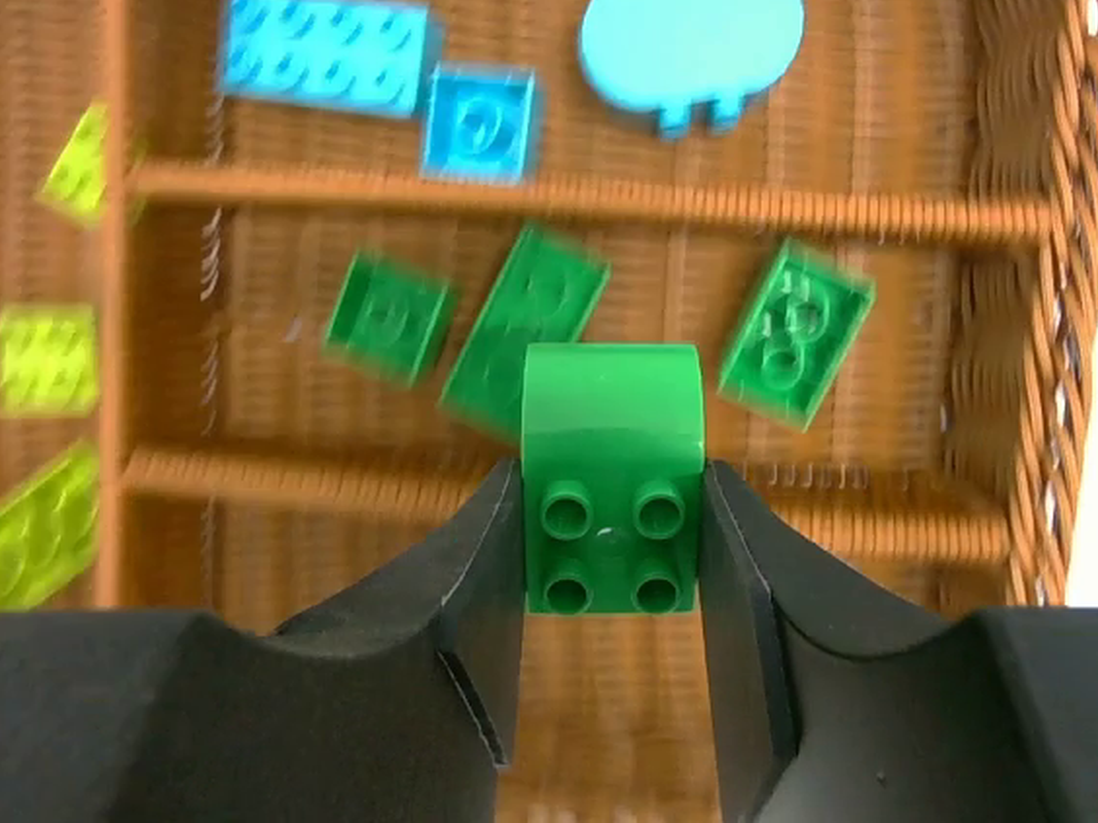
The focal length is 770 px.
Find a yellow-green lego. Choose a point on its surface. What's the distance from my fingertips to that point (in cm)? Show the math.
Where the fingertips would meet: pixel (612, 476), depth ≈ 14.9 cm
Yellow-green lego: pixel (43, 341), depth ≈ 24.4 cm
Forward = object depth − fingertip depth = 24.4 − 14.9 = 9.5 cm
Right of the fingertips ≈ -18.5 cm
Down from the fingertips ≈ -2.9 cm
Straight-line distance = √(forward² + right² + down²) = √(9.5² + (-18.5)² + (-2.9)²) = 21.0 cm
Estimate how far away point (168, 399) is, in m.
0.23
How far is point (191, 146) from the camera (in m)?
0.24
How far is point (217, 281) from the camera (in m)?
0.26
